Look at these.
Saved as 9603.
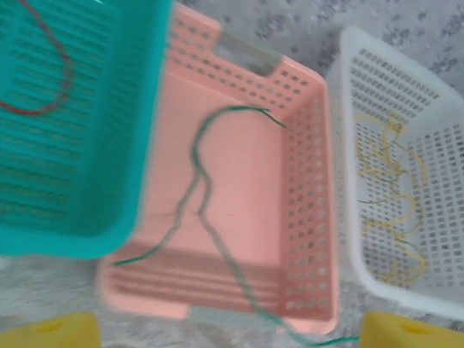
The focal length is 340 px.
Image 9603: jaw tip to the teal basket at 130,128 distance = 19.9 cm
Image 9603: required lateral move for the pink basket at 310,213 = Right
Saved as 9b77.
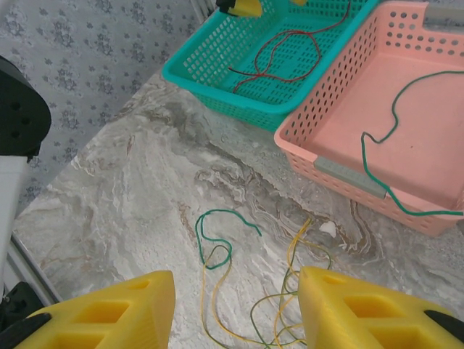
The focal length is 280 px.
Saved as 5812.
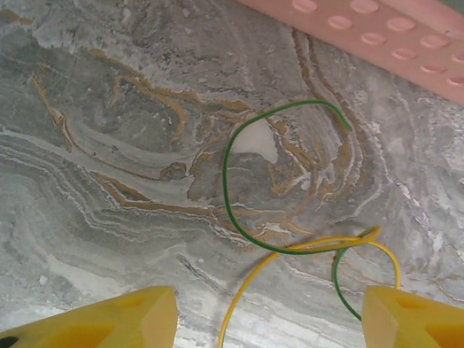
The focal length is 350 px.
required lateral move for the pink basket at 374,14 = Right
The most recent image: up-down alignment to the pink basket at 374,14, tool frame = Up: 7.0 cm
